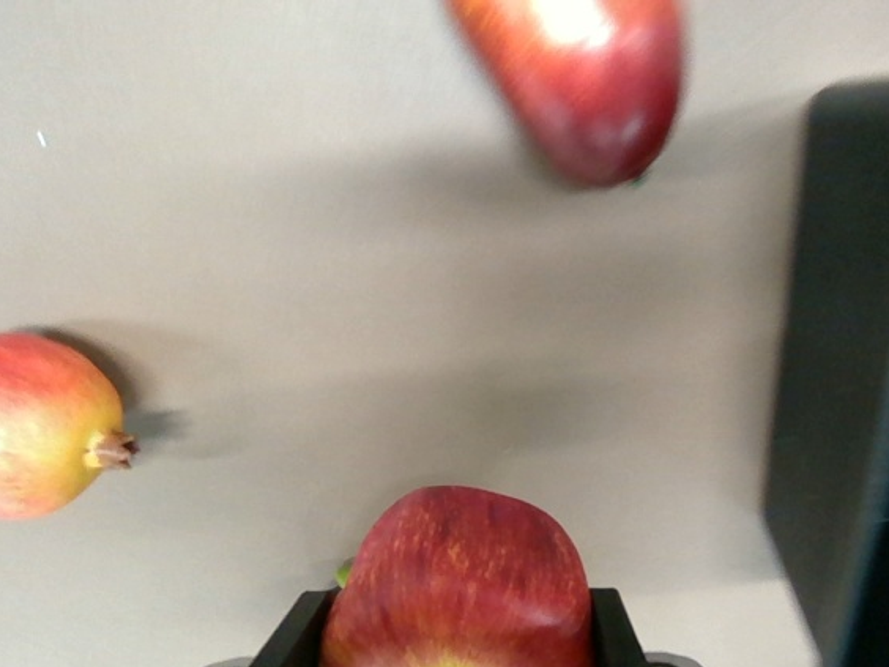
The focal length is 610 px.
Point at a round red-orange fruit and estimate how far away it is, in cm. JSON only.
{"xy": [38, 426], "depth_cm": 23.9}
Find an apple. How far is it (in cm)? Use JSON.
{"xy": [459, 645], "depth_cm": 12.4}
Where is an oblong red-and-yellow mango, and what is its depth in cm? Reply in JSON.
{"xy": [582, 71], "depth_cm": 18.1}
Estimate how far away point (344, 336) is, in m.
0.278
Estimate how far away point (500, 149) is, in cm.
24.1
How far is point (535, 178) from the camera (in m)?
0.247
